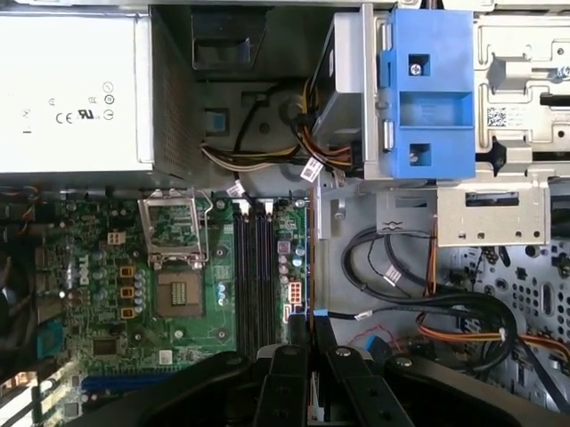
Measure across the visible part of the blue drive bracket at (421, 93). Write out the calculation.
Actual size ~ 4.2 cm
Opposite edges: (386, 94), (473, 93)
Size in pixels = sqrt((473 - 386)**2 + (94 - 93)**2) = 87 px
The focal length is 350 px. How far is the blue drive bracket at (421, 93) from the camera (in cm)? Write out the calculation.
Depth = focal length * actual size / size in pixels = 350 * 4.2 / 87 = 16.9 cm
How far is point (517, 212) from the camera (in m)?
0.181
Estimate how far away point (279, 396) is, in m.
0.085
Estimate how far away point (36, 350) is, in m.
0.262
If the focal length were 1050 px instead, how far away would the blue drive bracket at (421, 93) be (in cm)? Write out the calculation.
Depth = focal length * actual size / size in pixels = 1050 * 4.2 / 87 = 50.7 cm
